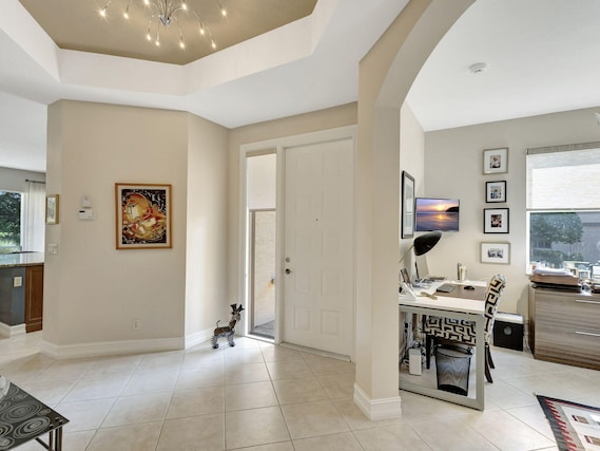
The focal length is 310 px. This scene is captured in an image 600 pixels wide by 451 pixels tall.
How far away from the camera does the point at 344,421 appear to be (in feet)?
7.11

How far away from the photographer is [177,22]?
2.41 metres

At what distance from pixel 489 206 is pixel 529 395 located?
2201mm

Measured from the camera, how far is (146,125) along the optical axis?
10.9 ft

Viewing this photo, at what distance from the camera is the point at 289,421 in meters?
2.16

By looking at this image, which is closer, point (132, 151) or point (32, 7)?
point (32, 7)

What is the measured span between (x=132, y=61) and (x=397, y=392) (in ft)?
11.9

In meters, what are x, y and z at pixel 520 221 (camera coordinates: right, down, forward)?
(2.66, -0.05, 3.80)

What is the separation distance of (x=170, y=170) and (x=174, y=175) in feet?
0.23

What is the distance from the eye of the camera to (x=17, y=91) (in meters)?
2.92

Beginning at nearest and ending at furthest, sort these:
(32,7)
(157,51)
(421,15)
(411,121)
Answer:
(421,15), (32,7), (157,51), (411,121)

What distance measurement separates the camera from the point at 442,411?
231cm

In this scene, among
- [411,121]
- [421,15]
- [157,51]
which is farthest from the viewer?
[411,121]

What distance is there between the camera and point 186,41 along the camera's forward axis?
105 inches

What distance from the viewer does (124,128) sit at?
10.7 feet

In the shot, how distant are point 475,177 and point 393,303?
2634 millimetres

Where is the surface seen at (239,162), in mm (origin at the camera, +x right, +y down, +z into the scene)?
(-749, -786, 3858)

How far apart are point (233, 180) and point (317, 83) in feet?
5.44

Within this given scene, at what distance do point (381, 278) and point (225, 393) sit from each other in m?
1.55

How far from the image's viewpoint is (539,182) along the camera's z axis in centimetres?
373

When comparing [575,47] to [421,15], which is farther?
[575,47]

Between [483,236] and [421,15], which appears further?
[483,236]

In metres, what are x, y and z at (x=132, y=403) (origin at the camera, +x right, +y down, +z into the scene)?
(-1.26, 1.33, 2.31)
